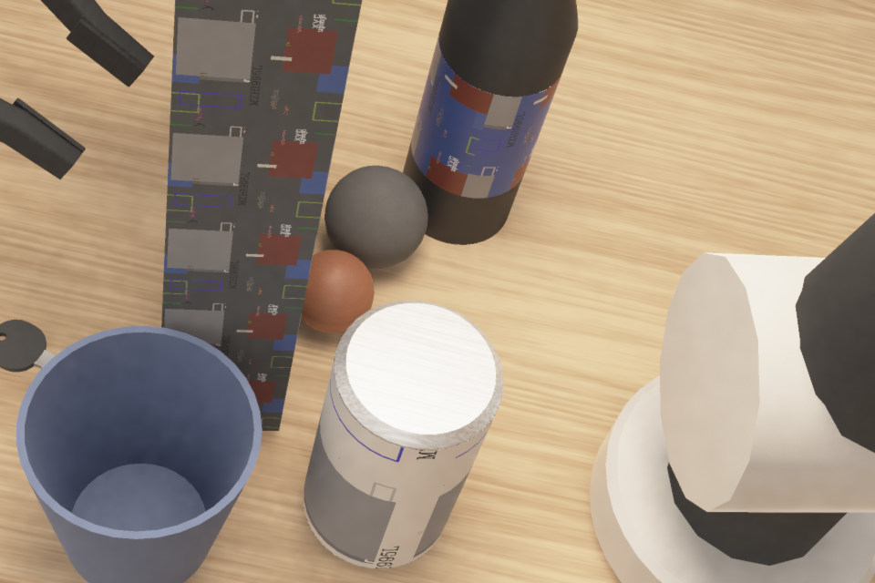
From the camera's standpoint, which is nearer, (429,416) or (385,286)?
(429,416)

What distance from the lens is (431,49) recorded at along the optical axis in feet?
2.606

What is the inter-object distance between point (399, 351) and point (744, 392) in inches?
5.10

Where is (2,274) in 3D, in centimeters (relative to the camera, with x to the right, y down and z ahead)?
(-20.6, -0.8, 66.0)

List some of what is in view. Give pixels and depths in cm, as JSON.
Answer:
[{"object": "key", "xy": [22, 346], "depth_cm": 63.7}, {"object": "ball", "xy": [376, 216], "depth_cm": 66.2}]

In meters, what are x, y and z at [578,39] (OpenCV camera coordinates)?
(0.083, -0.149, 0.821)

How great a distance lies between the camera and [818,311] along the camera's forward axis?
49.0cm

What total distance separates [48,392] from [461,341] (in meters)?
0.161

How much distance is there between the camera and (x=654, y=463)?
2.058ft

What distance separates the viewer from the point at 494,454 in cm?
65.5

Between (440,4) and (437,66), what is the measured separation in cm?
18.6

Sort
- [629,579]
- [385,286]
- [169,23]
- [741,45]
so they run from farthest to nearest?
[741,45], [169,23], [385,286], [629,579]

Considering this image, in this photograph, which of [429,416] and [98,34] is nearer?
[429,416]

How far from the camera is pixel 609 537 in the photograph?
2.045ft

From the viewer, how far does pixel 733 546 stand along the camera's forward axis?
0.600 metres

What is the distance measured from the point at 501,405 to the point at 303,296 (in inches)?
6.20

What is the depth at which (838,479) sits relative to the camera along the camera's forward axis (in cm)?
51.6

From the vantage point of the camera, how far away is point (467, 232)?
2.334 feet
